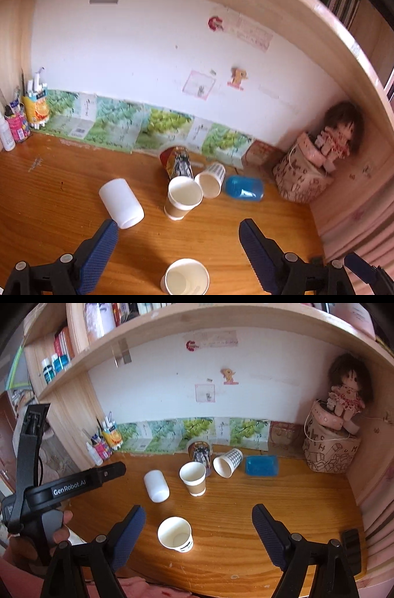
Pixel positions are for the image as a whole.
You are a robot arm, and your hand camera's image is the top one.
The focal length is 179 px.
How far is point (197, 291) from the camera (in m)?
0.251
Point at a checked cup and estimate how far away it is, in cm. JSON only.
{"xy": [210, 180], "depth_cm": 44.1}
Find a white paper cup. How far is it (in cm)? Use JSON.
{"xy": [186, 280], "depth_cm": 30.8}
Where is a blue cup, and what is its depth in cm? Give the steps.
Pixel: (244, 187)
Edge pixels: (242, 200), (246, 176)
Apparent size = √((246 - 242)² + (200 - 176)²) = 24 px
Physical size ≈ 6.6 cm
Distance from the camera = focal length · physical size / apparent size = 179 · 6.6 / 24 = 49.2 cm
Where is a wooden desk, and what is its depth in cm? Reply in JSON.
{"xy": [31, 200], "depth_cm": 30.5}
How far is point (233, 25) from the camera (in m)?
0.302
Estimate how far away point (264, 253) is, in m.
0.076
